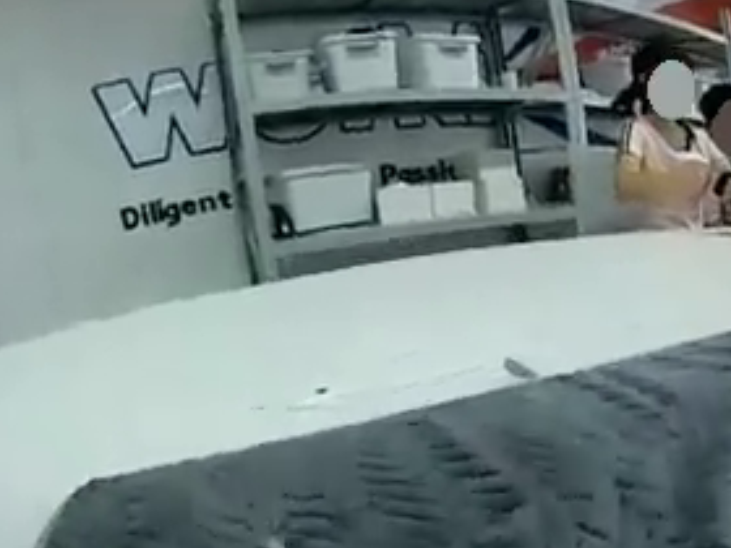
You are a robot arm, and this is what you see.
the spot at x=403, y=32 distance from viewpoint: 2.81 metres.
viewer distance to the spot at x=262, y=84: 2.18 metres.
the spot at x=528, y=163 camera distance: 2.96 metres.
the spot at x=434, y=350 distance from viewpoint: 0.52 metres.
depth reading for the spot at x=413, y=32: 2.83 metres.
viewer distance to the spot at x=66, y=126: 2.31 metres.
